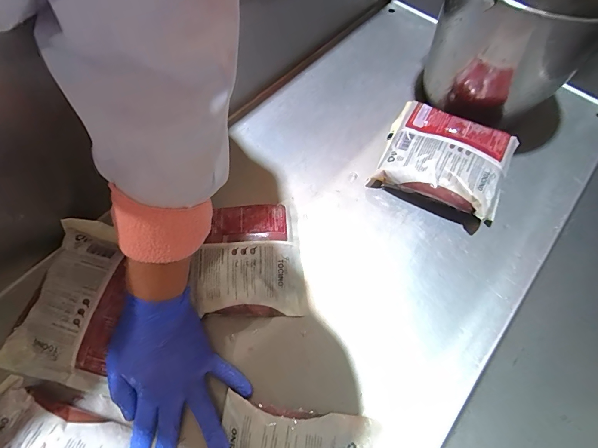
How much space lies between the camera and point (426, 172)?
42.3 centimetres

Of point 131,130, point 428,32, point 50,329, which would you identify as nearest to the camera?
point 131,130

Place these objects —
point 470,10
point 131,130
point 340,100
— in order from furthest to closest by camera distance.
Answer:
point 340,100 → point 470,10 → point 131,130

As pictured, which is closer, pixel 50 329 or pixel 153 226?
pixel 153 226

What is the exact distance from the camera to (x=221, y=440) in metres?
0.313

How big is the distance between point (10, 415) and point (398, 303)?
411 mm

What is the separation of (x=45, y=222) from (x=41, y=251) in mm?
44

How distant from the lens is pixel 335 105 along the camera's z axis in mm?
536

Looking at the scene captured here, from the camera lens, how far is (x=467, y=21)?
391 mm

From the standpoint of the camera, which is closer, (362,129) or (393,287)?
(393,287)

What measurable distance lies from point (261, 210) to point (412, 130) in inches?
9.22

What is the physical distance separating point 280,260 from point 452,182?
0.232 m

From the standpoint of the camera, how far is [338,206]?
449mm

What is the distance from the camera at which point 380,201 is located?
1.502 feet

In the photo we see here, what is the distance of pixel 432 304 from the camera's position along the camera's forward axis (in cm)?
39.3

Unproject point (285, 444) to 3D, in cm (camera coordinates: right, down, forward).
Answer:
(-1.3, 20.0, 30.2)

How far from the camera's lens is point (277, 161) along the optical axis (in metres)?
0.482

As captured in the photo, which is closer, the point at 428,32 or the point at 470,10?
the point at 470,10

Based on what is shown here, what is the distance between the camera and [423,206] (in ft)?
1.462

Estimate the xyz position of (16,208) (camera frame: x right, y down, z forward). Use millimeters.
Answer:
(-406, -23, 479)

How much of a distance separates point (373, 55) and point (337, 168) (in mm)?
256

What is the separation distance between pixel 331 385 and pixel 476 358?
0.528 feet

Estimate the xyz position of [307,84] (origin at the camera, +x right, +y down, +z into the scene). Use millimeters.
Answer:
(14, -230, 549)
